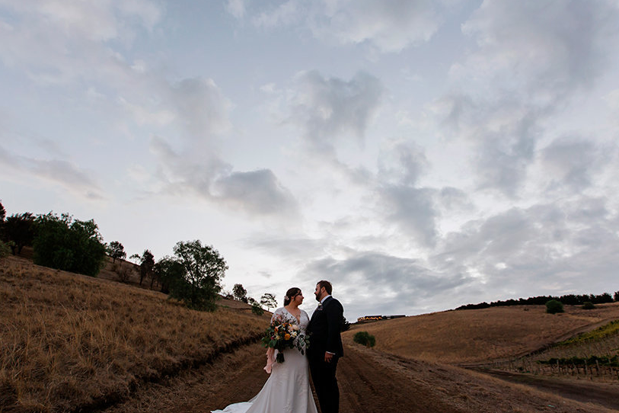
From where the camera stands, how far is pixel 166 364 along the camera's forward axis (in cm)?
944

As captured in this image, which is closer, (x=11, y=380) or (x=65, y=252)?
(x=11, y=380)

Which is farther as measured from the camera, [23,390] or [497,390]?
[497,390]

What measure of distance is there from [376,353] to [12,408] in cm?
2708

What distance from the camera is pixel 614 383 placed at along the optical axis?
30863mm

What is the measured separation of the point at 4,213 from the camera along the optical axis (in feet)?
227

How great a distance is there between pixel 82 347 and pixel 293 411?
578 cm

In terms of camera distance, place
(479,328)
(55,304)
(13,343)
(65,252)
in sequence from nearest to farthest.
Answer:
(13,343) < (55,304) < (65,252) < (479,328)

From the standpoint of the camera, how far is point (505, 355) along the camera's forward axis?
54.3 m

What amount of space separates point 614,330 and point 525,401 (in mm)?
57298

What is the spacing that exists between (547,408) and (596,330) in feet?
215

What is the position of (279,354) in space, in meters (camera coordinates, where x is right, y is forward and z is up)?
(-0.59, 6.38, -2.97)

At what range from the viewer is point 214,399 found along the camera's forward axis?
8444 mm

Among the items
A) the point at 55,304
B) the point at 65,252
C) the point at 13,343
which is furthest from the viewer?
the point at 65,252

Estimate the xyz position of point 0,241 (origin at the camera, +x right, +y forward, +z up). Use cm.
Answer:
(-3629, 3842, -432)

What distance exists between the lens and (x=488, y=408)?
8648 millimetres

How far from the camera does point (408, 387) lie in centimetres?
1138

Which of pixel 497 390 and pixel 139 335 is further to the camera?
pixel 497 390

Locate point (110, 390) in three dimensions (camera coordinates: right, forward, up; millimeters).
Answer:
(-4224, 6781, -3920)

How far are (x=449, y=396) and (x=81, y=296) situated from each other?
1622 cm

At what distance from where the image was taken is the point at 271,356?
21.2ft

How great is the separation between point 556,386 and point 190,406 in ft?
123

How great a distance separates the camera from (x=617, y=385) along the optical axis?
97.0ft
